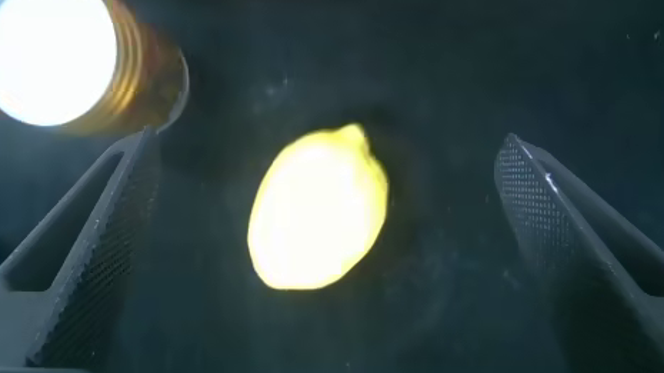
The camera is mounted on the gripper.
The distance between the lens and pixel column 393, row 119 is 26.2 cm.
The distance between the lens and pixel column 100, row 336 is 8.7 cm.
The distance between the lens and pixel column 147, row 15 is 25.5 cm.
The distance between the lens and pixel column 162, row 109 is 23.4 cm.
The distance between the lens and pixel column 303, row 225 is 21.4 cm.
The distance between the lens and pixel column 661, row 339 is 7.5 cm.
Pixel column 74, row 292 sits 7.5 cm from the camera.
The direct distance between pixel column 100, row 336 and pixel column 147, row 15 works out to 22.0 cm.
